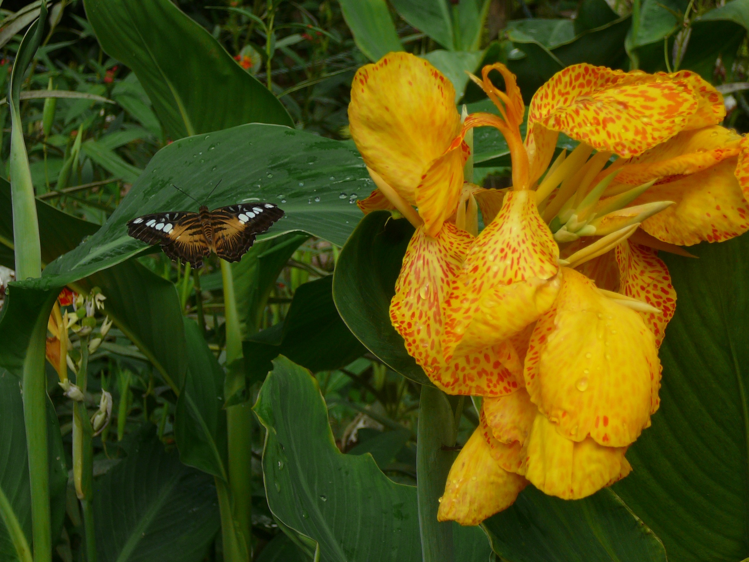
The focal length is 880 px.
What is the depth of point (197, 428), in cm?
65.7
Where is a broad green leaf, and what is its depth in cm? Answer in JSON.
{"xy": [241, 178], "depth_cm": 52.9}
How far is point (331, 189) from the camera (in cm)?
52.7
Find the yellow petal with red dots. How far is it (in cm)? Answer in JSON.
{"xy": [593, 366], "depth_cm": 35.9}
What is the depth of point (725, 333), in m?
0.43
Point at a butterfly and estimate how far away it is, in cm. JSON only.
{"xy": [205, 231], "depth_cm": 59.9}
